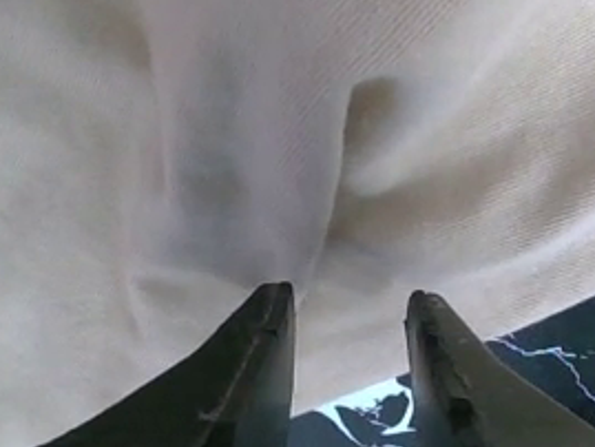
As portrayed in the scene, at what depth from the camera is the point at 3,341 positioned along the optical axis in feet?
0.602

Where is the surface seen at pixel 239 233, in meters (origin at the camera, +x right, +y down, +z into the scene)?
(-0.010, 0.002, 0.148)

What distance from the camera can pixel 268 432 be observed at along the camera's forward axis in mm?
104

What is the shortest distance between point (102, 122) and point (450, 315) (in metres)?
0.066

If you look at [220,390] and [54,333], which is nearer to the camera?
[220,390]

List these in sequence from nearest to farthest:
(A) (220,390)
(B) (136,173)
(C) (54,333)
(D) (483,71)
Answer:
(A) (220,390)
(D) (483,71)
(B) (136,173)
(C) (54,333)

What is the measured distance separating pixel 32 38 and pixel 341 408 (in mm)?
99

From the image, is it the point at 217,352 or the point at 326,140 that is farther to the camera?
the point at 326,140

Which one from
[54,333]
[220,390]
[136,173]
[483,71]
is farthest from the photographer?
[54,333]

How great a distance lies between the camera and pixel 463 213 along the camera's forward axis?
138 millimetres

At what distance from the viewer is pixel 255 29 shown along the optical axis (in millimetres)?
125

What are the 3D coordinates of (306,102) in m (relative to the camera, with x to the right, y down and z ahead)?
(0.001, -0.018, 0.128)

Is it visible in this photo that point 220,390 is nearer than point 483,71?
Yes

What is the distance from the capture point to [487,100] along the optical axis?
0.127 metres

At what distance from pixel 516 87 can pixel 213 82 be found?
4.6 centimetres

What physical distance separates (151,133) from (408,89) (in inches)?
1.75

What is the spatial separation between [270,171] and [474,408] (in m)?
0.059

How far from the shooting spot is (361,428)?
0.628ft

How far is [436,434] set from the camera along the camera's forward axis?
0.111m

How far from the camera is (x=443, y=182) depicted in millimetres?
137

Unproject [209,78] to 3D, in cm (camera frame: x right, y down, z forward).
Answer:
(-1.3, -2.2, 13.2)

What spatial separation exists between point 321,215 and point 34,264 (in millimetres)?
64

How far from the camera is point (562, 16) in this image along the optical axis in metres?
0.117
